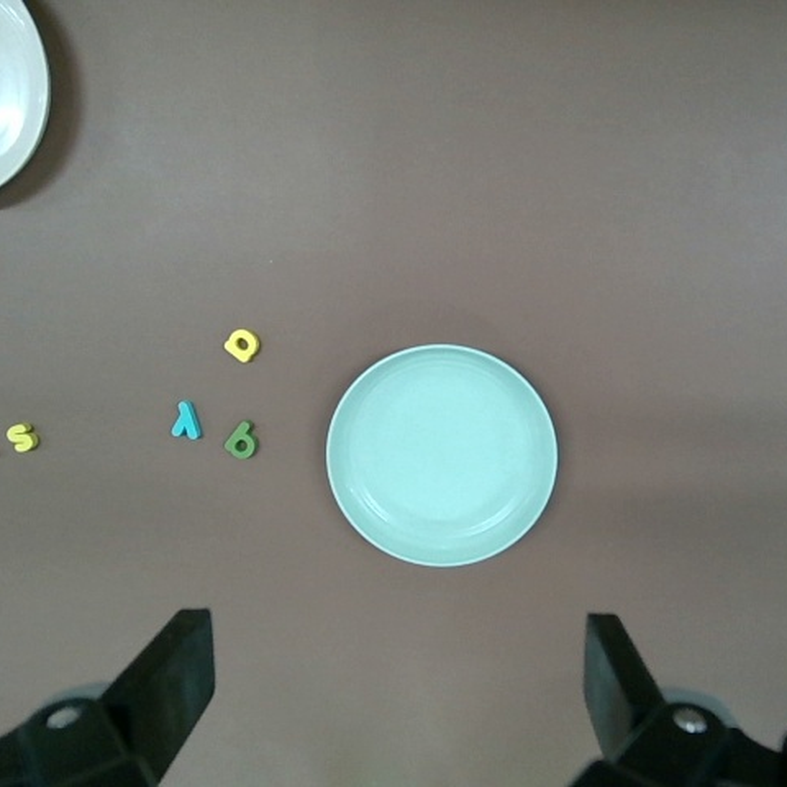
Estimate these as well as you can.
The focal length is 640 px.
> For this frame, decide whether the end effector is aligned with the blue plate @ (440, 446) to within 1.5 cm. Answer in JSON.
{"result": false}
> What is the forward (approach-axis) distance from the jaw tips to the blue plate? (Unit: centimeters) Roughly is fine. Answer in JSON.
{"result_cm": 40}
